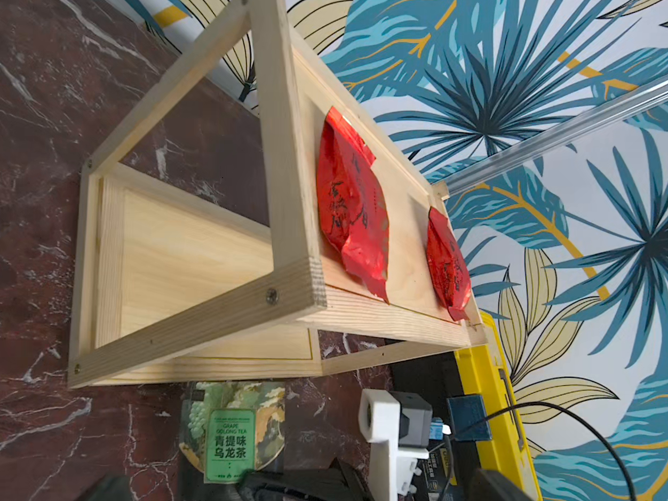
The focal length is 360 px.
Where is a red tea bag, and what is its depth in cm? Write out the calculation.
Location: (352, 205)
Edges: (345, 119), (358, 277)
Size in the image = √((358 − 345)² + (277 − 119)²) = 159 px
True size ≈ 9.0 cm
Depth = focal length × true size ÷ size in the image = 360 × 9.0 ÷ 159 = 20.4 cm
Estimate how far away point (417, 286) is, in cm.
30.3
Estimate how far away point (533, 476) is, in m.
0.64
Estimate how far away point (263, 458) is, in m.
0.27
